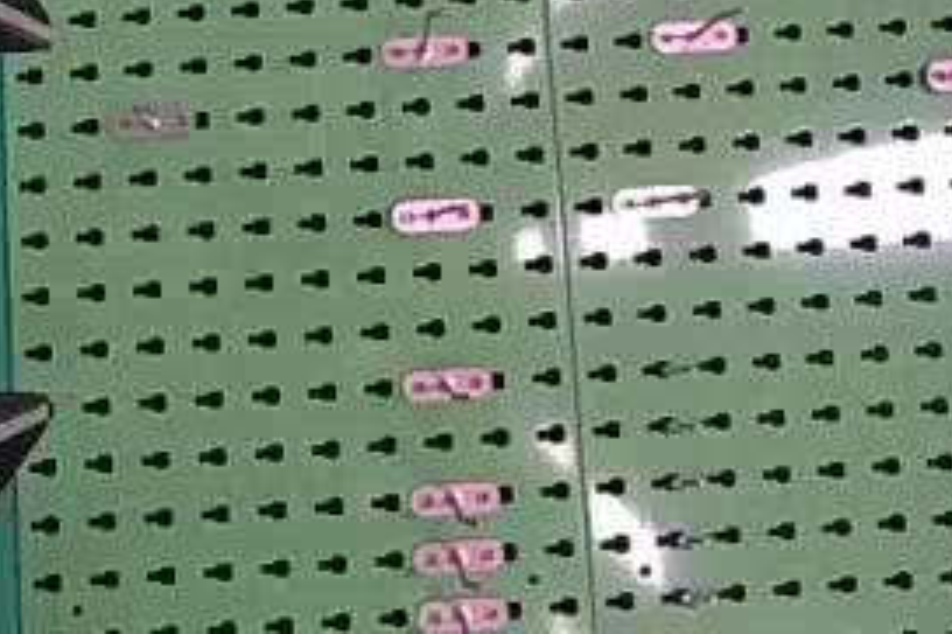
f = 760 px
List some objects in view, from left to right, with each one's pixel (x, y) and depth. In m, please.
pink plastic hook plate: [411, 215]; 0.701 m
pink plastic hook plate: [421, 50]; 0.712 m
pink plastic hook plate: [442, 558]; 0.687 m
pink plastic hook plate: [446, 383]; 0.695 m
pink plastic hook plate: [453, 502]; 0.689 m
pink plastic hook plate: [652, 201]; 0.709 m
pink plastic hook plate: [673, 36]; 0.717 m

